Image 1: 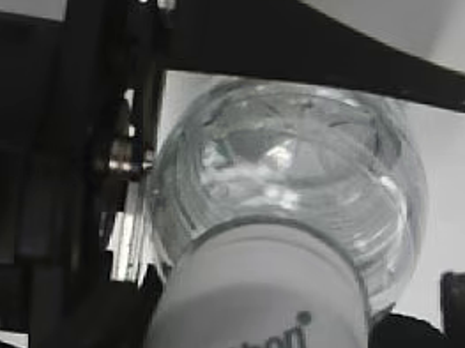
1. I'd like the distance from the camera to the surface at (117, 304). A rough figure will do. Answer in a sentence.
The surface at (117, 304) lies at roughly 11 cm from the camera.
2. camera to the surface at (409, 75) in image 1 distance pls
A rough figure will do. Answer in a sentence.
The picture puts the surface at (409, 75) in image 1 at a depth of 17 cm.
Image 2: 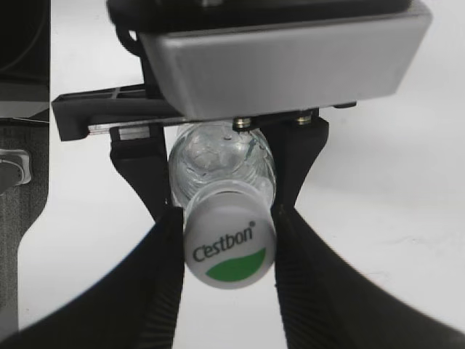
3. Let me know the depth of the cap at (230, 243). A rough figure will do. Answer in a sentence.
From the lens, the cap at (230, 243) is about 12 cm away.
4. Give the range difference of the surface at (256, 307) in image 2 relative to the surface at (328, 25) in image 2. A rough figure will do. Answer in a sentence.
Depth-wise, the surface at (256, 307) in image 2 exceeds the surface at (328, 25) in image 2 by 25 cm.
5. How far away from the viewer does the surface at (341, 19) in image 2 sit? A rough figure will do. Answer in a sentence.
The surface at (341, 19) in image 2 is at a depth of 9 cm.
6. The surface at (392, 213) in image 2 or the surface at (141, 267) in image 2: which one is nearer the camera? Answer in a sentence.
From the camera's viewpoint, the closer of the surface at (392, 213) in image 2 and the surface at (141, 267) in image 2 is the surface at (141, 267) in image 2.
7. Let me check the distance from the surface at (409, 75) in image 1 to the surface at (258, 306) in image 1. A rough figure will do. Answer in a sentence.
From the surface at (409, 75) in image 1 to the surface at (258, 306) in image 1 it is 7 cm.
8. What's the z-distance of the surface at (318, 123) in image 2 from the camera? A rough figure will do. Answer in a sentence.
Seen from the camera, the surface at (318, 123) in image 2 lies at a depth of 17 cm.
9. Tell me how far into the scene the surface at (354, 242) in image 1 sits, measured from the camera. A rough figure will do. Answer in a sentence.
Looking through the camera, the surface at (354, 242) in image 1 is about 16 cm away.
